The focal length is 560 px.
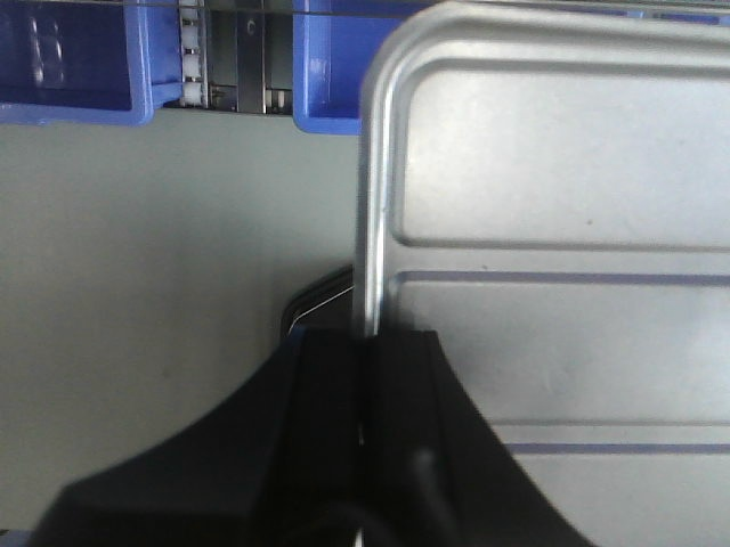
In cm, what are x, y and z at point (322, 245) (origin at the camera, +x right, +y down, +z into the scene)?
(-5.1, -0.8, 97.5)

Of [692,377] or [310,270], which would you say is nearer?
[692,377]

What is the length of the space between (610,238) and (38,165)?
996 millimetres

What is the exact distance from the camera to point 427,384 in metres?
0.095

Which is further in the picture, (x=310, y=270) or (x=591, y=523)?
(x=310, y=270)

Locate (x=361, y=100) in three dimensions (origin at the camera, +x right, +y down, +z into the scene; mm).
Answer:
(2, -32, 118)

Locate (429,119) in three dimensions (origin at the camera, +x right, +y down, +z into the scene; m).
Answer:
(0.016, -0.028, 0.118)

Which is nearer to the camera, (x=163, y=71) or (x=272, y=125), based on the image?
(x=163, y=71)

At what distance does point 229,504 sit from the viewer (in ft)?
0.183

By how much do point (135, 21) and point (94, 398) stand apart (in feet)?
2.541

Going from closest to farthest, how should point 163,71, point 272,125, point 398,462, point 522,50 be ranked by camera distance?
point 398,462
point 522,50
point 163,71
point 272,125

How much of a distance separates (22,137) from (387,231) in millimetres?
1015

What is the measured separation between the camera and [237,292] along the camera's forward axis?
99.7cm

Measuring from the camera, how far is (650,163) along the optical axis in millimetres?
123

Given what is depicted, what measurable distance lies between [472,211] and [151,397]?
106.9 centimetres

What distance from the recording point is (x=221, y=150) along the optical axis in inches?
35.53

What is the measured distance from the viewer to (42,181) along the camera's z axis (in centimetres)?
93.9

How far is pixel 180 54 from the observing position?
73.3 centimetres

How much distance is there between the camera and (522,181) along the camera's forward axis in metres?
0.118

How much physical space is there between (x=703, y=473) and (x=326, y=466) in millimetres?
121

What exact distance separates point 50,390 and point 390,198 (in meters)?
1.158

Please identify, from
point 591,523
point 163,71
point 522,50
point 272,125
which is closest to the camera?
point 522,50

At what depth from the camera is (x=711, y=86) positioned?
123 mm
